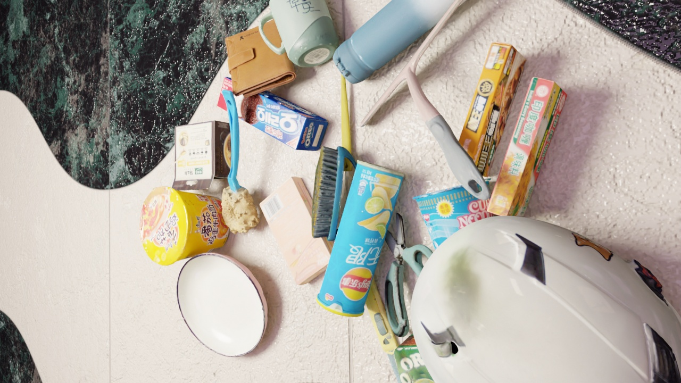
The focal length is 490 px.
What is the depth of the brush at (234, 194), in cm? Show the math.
Edges: (222, 90), (251, 228)
True span across the view ~ 23.7 cm
Span in the image = sqrt((251 - 222)**2 + (228 - 90)**2) = 141 px
Depth = focal length * true span / span in the image = 490 * 23.7 / 141 = 82.4 cm
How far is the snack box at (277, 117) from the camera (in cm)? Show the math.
Edges: (242, 99), (323, 139)
True span across the view ~ 15.0 cm
Span in the image = sqrt((323 - 242)**2 + (139 - 99)**2) = 90 px
Depth = focal length * true span / span in the image = 490 * 15.0 / 90 = 81.7 cm
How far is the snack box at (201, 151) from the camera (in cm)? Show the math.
Edges: (202, 122), (202, 189)
True span across the view ~ 12.7 cm
Span in the image = 189 - 122 = 67 px
Depth = focal length * true span / span in the image = 490 * 12.7 / 67 = 92.9 cm
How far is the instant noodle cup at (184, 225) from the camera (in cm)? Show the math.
Edges: (139, 229), (229, 229)
True span across the view ~ 16.2 cm
Span in the image = 229 - 139 = 90 px
Depth = focal length * true span / span in the image = 490 * 16.2 / 90 = 88.2 cm
